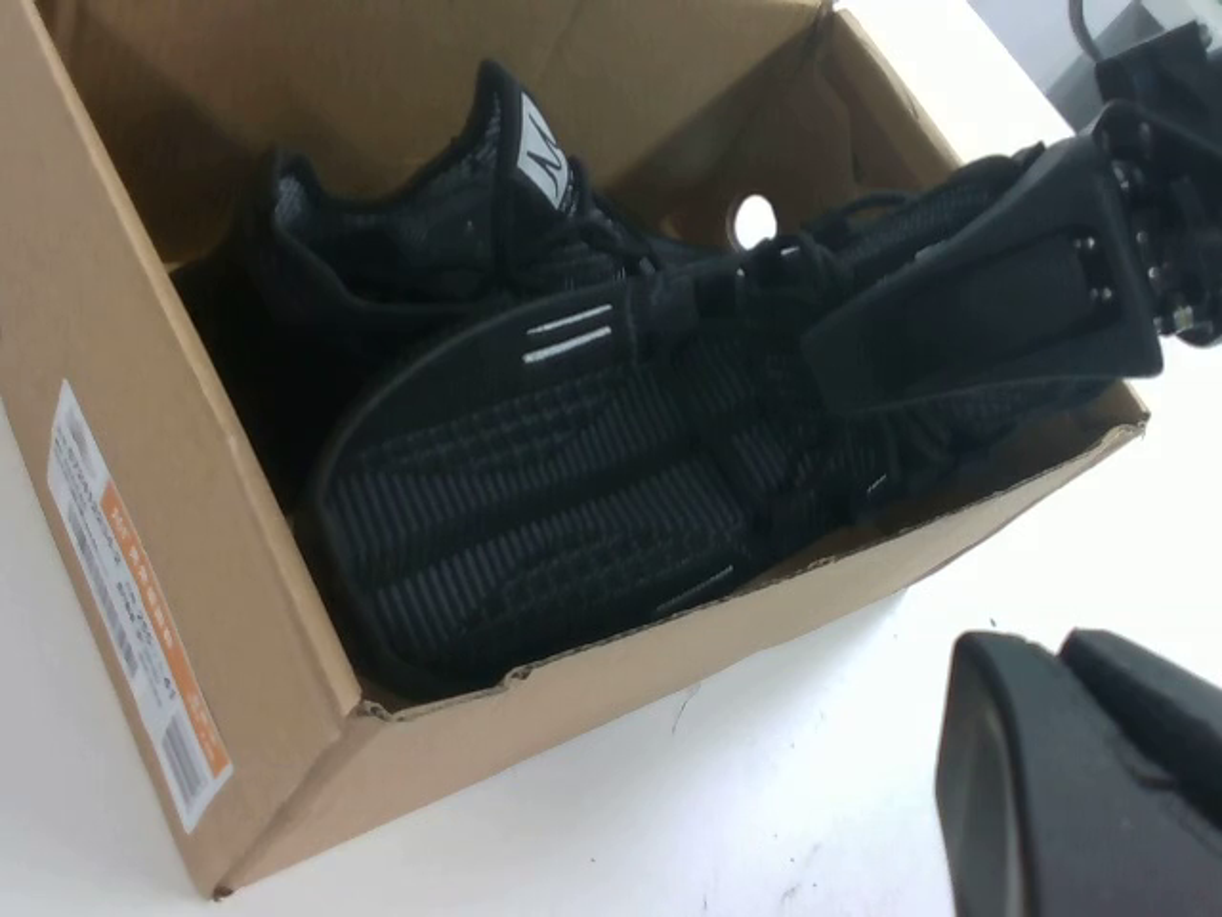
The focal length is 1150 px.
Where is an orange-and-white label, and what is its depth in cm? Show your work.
Position in the image: (136, 606)
Edge pixels: (57, 413), (209, 798)
Size in pixels = √((209 - 57)² + (798 - 413)²) = 414 px
Actual size ≈ 10.6 cm
Distance from the camera = focal length · actual size / size in pixels = 1150 · 10.6 / 414 = 29.4 cm
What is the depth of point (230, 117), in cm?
35.0
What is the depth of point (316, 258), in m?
0.30
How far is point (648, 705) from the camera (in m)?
0.39
